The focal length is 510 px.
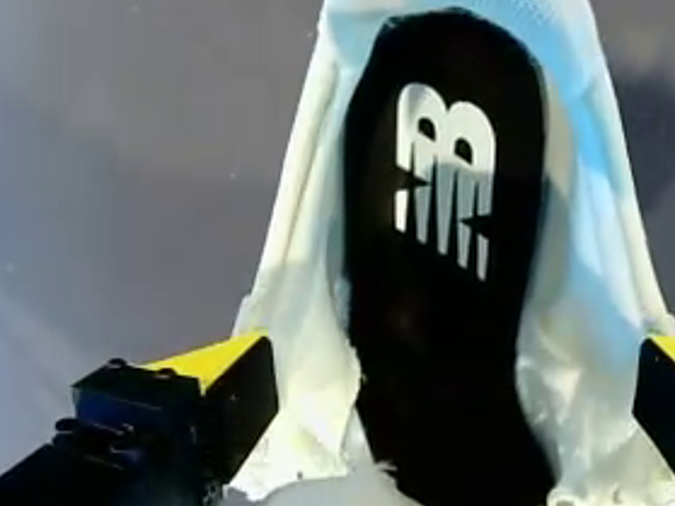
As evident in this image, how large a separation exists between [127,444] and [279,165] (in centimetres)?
14.5

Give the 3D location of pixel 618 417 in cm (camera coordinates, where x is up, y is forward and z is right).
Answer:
(-4.3, 10.6, 6.4)

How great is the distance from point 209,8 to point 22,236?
0.563 feet

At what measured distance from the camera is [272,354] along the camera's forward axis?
0.372ft

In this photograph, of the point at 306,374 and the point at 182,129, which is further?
the point at 182,129

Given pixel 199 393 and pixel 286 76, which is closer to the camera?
pixel 199 393

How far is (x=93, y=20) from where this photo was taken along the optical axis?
20.7 centimetres

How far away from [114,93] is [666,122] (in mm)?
236

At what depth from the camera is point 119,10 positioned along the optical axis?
7.93 inches

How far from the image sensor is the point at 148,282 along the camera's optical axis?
0.235m

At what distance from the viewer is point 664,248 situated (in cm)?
17.2

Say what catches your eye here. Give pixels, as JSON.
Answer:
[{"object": "black insole", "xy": [448, 265]}, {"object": "shoe", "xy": [458, 1]}]

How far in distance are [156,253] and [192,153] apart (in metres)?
0.052

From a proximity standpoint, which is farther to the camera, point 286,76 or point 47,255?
point 47,255

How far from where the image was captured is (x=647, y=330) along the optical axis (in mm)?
95

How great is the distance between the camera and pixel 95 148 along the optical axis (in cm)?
22.4

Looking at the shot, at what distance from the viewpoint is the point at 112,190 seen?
227 mm

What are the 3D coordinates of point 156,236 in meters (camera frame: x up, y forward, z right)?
(0.005, 0.226, -0.084)
